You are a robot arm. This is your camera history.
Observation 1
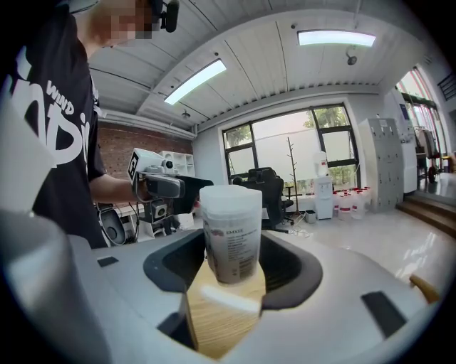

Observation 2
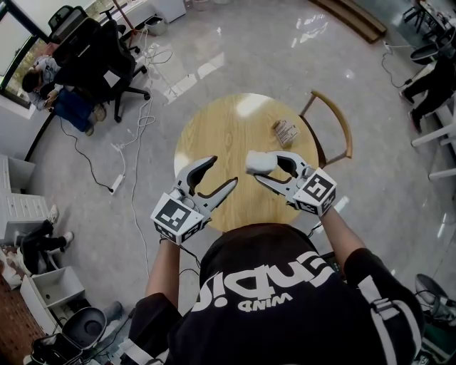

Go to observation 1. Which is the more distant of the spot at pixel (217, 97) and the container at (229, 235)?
The spot at pixel (217, 97).
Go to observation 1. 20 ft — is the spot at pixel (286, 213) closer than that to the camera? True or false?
True.
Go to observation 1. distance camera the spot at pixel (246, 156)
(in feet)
10.1 ft.
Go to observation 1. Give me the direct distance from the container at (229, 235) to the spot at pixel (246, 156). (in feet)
10.2 ft.
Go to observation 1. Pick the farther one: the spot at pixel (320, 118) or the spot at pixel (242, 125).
The spot at pixel (242, 125).
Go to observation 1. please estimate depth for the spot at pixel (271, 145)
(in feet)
8.9 ft.
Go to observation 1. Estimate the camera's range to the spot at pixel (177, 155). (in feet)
9.2 ft.
